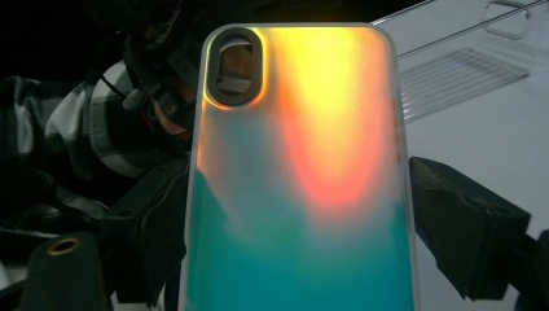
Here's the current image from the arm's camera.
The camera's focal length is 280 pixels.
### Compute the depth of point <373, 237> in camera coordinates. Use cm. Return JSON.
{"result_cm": 7.7}

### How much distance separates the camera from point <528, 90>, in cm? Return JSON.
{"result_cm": 25.7}

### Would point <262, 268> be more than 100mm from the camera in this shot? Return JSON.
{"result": false}

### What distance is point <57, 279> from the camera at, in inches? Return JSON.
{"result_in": 1.9}

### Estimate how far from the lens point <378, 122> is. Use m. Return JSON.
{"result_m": 0.083}

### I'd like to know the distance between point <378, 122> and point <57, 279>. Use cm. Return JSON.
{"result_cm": 8.3}

